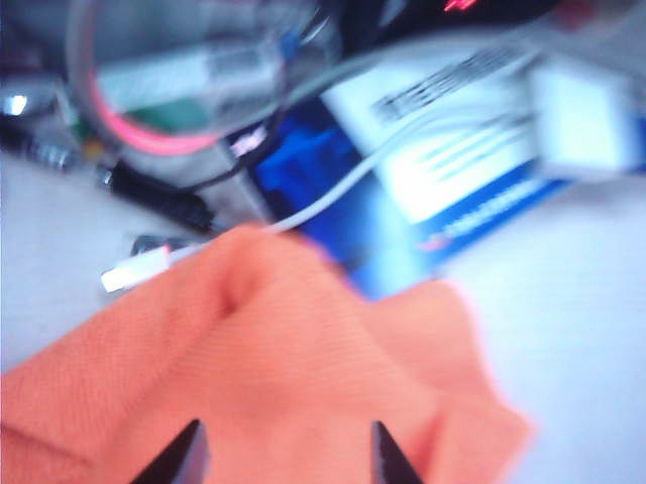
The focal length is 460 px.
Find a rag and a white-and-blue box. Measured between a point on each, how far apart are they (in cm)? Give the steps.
Rag: at (274, 374), depth ≈ 13.8 cm
White-and-blue box: at (454, 171), depth ≈ 19.8 cm
Difference across the image ≈ 10.0 cm
Depth difference = 19.8 - 13.8 = 6.0 cm
Straight-line distance = √(difference across the image² + depth difference²) = √(10.0² + 6.0²) = 11.7 cm
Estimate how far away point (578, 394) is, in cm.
20.2
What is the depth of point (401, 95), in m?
0.20
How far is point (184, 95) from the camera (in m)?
0.19
